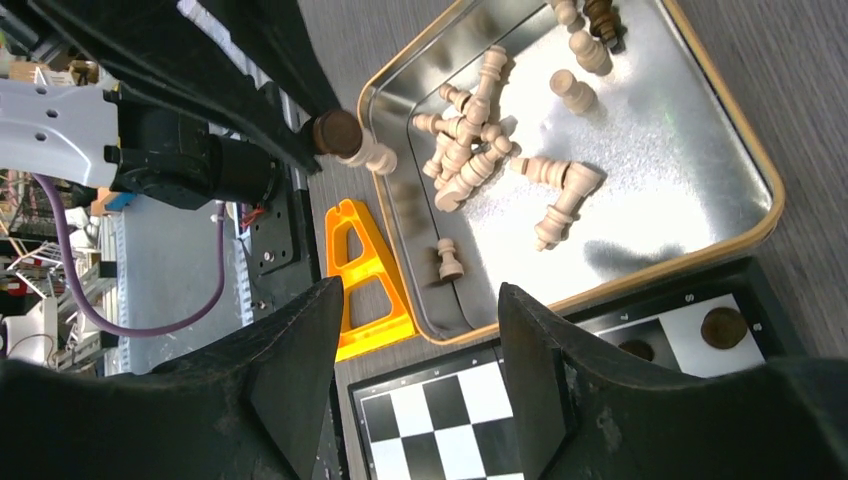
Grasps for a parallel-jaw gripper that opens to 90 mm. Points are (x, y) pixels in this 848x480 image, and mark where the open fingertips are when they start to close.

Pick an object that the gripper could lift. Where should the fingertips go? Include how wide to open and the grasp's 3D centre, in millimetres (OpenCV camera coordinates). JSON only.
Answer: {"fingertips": [[577, 73], [577, 120]], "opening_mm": 28, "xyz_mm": [87, -83, 248]}

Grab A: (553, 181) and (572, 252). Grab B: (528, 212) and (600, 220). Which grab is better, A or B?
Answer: B

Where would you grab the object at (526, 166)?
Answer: [[531, 264], [587, 146]]

